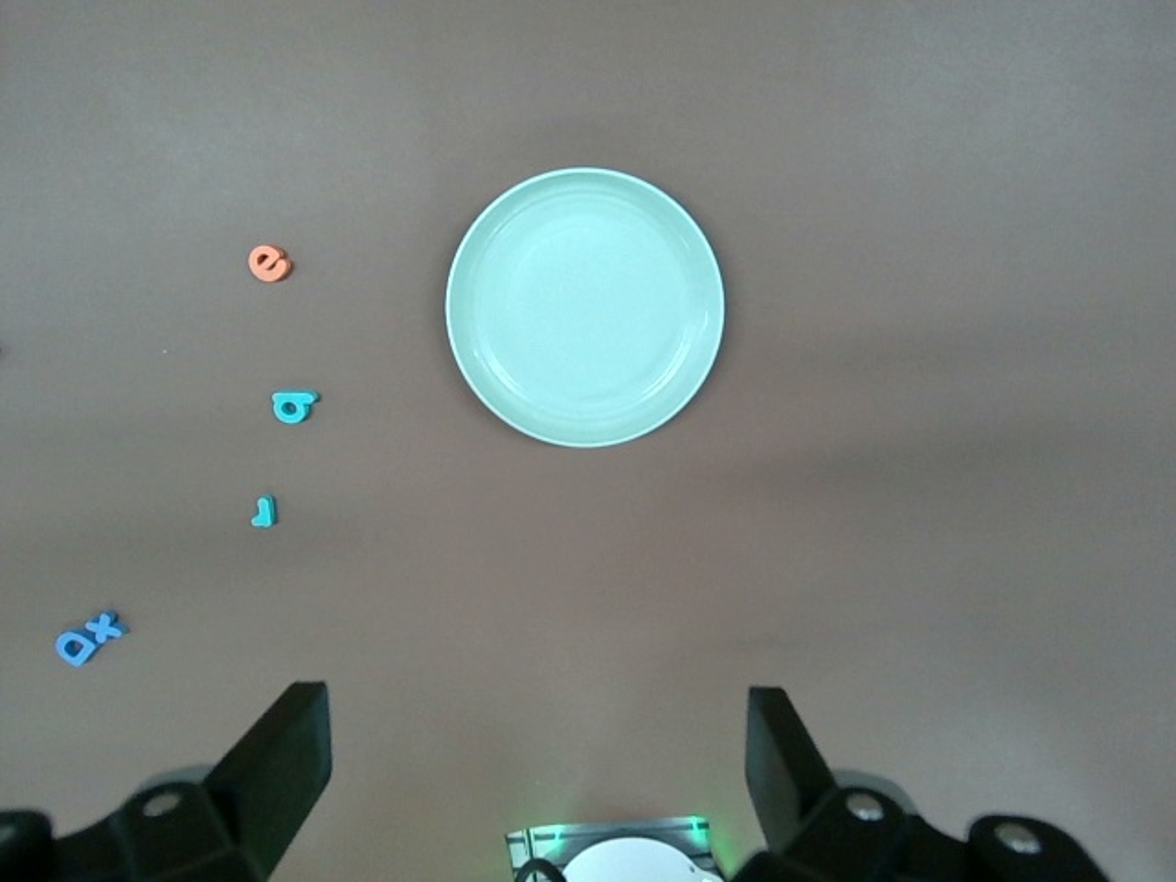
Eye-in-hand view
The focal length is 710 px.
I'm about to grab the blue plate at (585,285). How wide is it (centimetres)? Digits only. 19.8
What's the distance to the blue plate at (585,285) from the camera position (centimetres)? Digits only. 52.4
